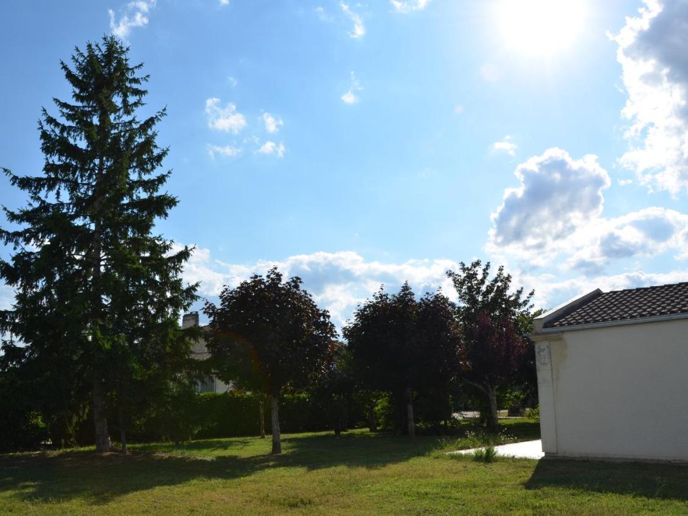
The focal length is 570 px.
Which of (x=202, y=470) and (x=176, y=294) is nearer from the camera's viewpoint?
(x=202, y=470)

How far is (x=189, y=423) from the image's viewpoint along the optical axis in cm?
1665

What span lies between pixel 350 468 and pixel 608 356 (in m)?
6.78

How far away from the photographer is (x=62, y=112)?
1731 cm

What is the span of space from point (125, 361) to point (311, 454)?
242 inches

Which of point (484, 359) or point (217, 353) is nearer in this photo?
point (217, 353)

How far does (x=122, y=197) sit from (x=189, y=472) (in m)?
8.35

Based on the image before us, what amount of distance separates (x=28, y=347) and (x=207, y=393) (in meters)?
10.5

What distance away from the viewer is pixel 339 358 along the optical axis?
2009 cm

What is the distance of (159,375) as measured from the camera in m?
15.9

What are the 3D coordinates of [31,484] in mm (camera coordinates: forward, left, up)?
(11392, 6364, -4622)

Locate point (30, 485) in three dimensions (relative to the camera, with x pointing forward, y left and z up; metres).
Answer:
(11.31, 6.36, -4.60)

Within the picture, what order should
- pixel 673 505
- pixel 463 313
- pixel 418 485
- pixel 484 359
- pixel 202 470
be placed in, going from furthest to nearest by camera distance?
1. pixel 463 313
2. pixel 484 359
3. pixel 202 470
4. pixel 418 485
5. pixel 673 505

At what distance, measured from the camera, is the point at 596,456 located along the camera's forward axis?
1375 cm

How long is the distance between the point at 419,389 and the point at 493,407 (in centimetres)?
450

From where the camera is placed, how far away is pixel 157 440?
22882 mm

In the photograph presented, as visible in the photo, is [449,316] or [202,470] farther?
[449,316]

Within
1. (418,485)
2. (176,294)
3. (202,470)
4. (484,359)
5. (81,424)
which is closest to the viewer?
(418,485)

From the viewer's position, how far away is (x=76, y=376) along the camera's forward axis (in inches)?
622

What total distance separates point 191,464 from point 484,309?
2237 cm

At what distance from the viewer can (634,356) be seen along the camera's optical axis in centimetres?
1348

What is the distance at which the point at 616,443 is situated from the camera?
13.5m

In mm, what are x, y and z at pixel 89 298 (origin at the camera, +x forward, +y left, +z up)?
(14969, 6798, -1084)
